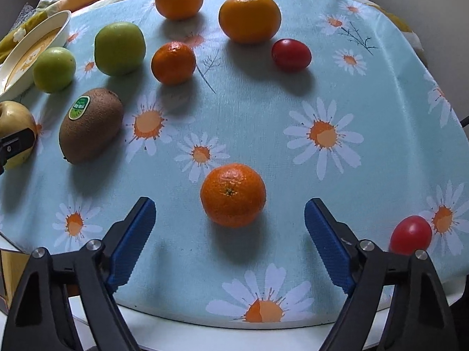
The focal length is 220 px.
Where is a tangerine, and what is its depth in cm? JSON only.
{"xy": [232, 191], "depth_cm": 10.4}
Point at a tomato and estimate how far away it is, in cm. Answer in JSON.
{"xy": [291, 54], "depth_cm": 15.9}
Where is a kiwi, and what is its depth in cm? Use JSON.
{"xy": [93, 121], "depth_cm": 12.9}
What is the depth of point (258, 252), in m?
0.116
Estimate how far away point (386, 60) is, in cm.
18.1
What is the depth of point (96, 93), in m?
0.138
